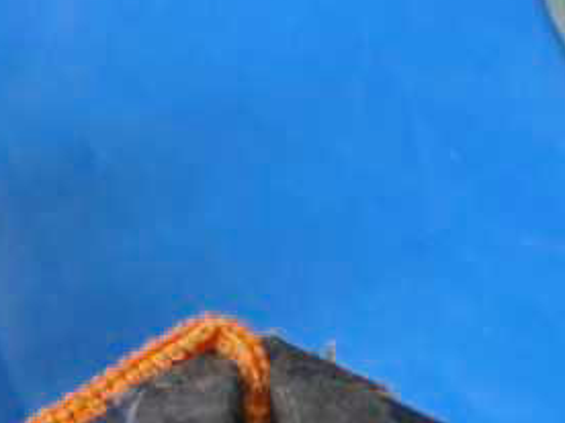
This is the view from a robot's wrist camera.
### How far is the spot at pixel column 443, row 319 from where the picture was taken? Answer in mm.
about 337 mm

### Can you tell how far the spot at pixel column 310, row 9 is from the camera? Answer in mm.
about 366 mm

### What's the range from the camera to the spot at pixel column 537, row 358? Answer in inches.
about 13.4 in

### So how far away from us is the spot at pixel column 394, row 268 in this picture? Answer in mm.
about 340 mm

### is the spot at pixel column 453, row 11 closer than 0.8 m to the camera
yes

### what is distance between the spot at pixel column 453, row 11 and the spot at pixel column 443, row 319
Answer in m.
about 0.092 m

